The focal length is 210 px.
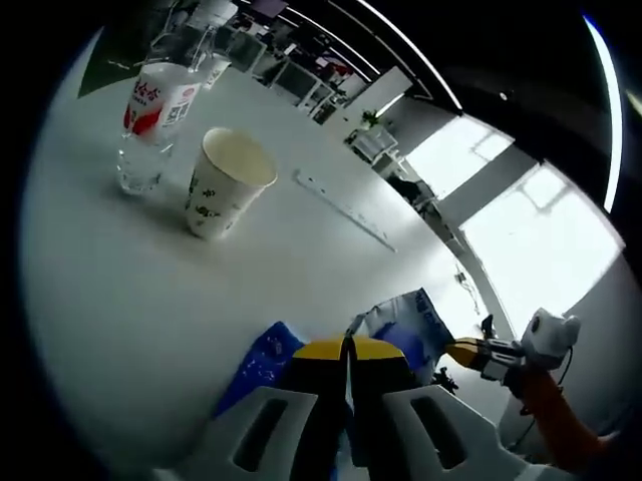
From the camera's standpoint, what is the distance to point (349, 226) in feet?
1.298

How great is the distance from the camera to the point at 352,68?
13.808 ft

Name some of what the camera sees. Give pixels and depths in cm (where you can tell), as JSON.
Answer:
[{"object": "paper cup", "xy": [223, 182], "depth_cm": 12.2}, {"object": "blue floral pack", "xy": [257, 363], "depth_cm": 13.2}, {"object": "water bottle", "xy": [150, 110]}, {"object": "clear bag", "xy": [406, 323]}]

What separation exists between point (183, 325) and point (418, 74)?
19.083ft

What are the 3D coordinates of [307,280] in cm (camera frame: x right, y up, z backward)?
(-3.9, -3.8, -23.6)

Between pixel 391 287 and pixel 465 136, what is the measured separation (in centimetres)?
413.3

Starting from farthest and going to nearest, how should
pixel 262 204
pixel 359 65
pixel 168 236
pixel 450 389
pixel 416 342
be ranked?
pixel 359 65, pixel 450 389, pixel 262 204, pixel 416 342, pixel 168 236

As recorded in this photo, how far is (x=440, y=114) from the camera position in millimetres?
3813

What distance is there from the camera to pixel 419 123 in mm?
4202

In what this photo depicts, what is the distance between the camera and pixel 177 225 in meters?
0.147

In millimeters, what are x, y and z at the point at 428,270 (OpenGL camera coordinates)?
(280, -75, -644)

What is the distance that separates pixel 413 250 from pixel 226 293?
1.905ft

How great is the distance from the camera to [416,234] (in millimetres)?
799

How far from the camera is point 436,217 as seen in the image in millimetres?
2496

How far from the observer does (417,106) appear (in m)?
4.537

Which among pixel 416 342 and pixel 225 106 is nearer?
pixel 416 342

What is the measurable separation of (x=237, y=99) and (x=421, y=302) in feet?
1.909

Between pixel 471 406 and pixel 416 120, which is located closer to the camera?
pixel 471 406
